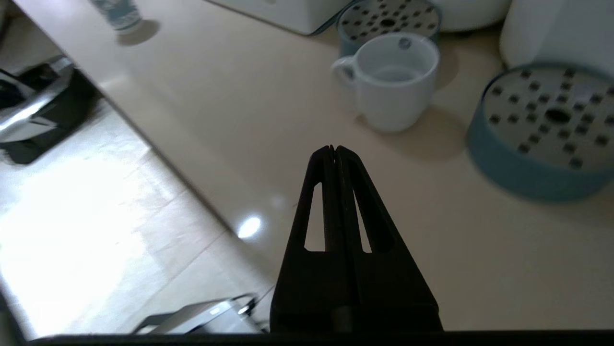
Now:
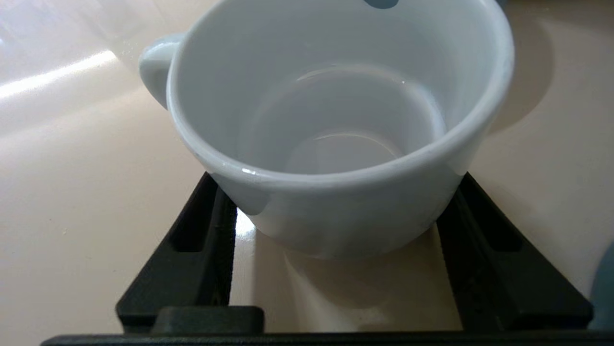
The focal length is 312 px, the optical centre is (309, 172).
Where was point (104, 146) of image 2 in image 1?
[265, 114]
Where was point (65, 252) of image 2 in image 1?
[266, 155]
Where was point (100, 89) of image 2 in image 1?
[248, 90]
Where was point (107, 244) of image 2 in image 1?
[286, 150]
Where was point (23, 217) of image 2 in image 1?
[234, 146]
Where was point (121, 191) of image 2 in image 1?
[284, 131]
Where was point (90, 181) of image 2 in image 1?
[265, 129]
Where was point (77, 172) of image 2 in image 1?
[255, 126]
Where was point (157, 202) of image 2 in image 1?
[305, 132]
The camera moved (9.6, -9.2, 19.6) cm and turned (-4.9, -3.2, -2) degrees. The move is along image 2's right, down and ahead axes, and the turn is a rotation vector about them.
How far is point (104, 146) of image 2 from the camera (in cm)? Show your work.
Match in image 1: (265, 114)
Lens distortion: small
With the camera's turn undone = (265, 114) rotated by (4.9, 3.2, 2) degrees = (285, 85)
Shift in x = 285 - 104 = 181 px
Pixels from centre = 285 - 309 = -24 px
Depth = (focal length * move right - pixels from centre * move ahead) / shift = (312 * 9.6 - (-24) * 19.6) / 181 = (2995.2 - (-470.4)) / 181 = 3465.6 / 181 = 19.1 cm
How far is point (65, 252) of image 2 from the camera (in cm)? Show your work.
Match in image 1: (266, 155)
Lens distortion: small
With the camera's turn undone = (266, 155) rotated by (4.9, 3.2, 2) degrees = (284, 127)
Shift in x = 284 - 65 = 219 px
Pixels from centre = 284 - 309 = -25 px
Depth = (focal length * move right - pixels from centre * move ahead) / shift = (312 * 9.6 - (-25) * 19.6) / 219 = (2995.2 - (-490)) / 219 = 3485.2 / 219 = 15.9 cm
